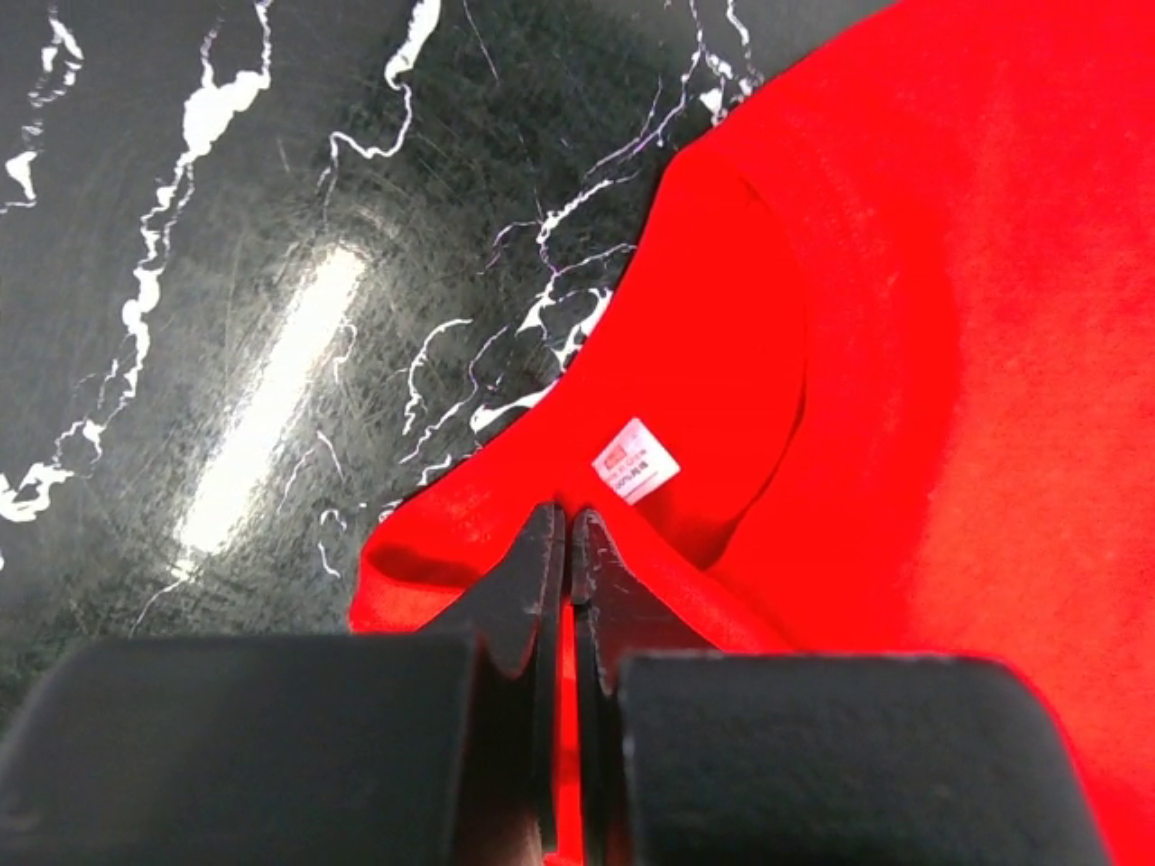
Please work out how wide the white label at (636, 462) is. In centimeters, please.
1.9
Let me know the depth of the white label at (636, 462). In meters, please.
0.203
